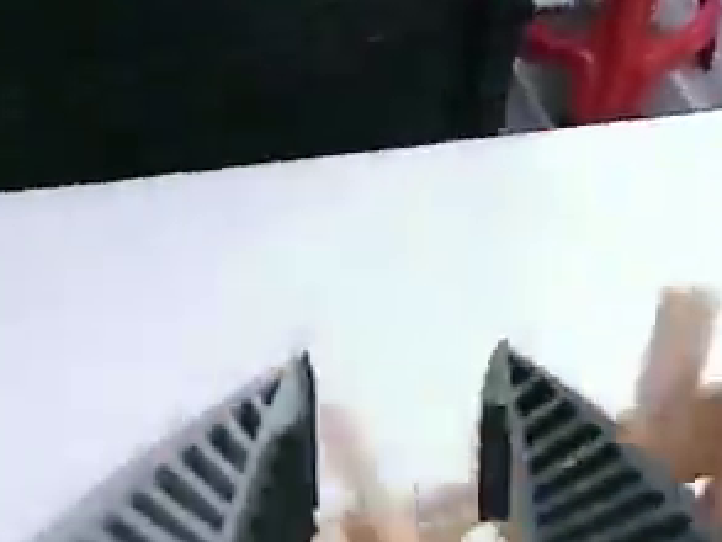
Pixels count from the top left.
Camera distance of the spot at (565, 501)? Measure in mm. Tell me briefly. -> The spot at (565, 501) sits about 99 millimetres away.
The spot at (112, 316) — depth? Measure in mm. Tell me briefly. -> It's roughly 370 millimetres from the lens.
Please compute the straight-line distance between the spot at (405, 476) and the spot at (565, 501). Measure in mm. Tell me briefly. -> Best guess: 254 millimetres.
Compute the depth of the spot at (587, 262) in camera coordinates. Measure in mm. Tell me briefly. -> About 399 millimetres.
